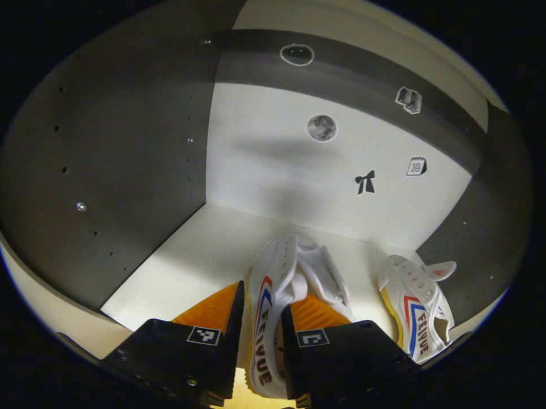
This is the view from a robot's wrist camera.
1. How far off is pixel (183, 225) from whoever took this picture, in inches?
10.2 in or so.
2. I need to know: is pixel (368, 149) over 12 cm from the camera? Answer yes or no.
yes
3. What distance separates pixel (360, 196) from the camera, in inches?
Roughly 10.4 in.
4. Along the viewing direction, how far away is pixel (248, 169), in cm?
It's 26.5 cm away.
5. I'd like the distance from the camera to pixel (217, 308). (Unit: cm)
Around 9.1 cm.
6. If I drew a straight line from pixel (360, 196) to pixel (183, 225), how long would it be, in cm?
It's about 28.2 cm.
